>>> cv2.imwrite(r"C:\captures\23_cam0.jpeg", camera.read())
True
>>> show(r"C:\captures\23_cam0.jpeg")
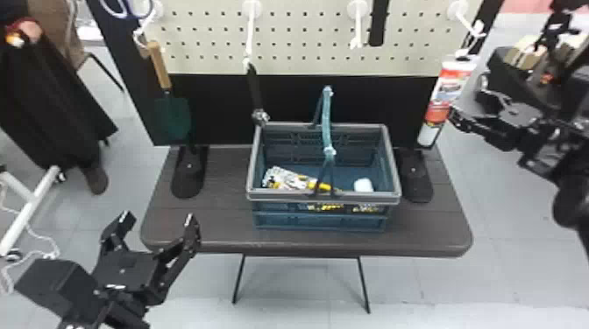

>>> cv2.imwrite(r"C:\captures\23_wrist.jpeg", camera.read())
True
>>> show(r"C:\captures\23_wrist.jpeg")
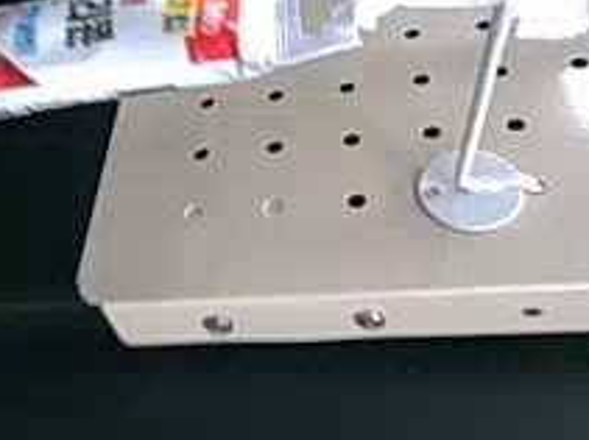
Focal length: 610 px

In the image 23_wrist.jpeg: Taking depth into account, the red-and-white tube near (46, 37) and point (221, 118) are eleven centimetres apart.
